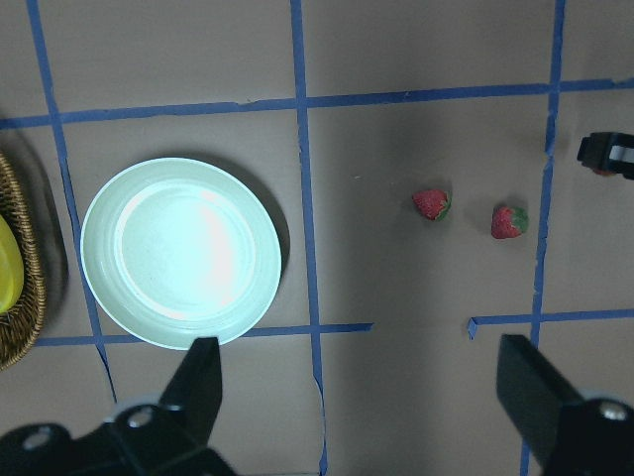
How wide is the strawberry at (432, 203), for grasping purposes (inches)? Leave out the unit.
1.3
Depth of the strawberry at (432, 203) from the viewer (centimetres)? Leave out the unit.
43.7
